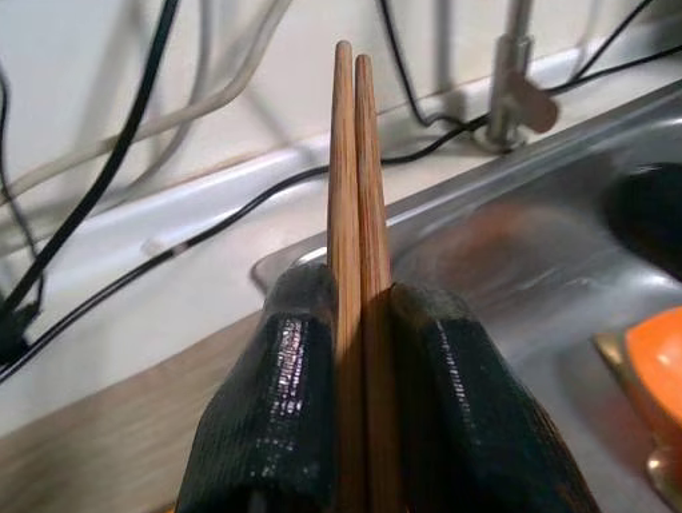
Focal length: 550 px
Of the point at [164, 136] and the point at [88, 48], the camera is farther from the point at [164, 136].
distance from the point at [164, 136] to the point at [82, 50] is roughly 74 millimetres
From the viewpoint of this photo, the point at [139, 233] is 370 millimetres away.
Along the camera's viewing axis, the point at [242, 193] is 406 millimetres out.
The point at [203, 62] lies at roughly 349 millimetres from the camera.
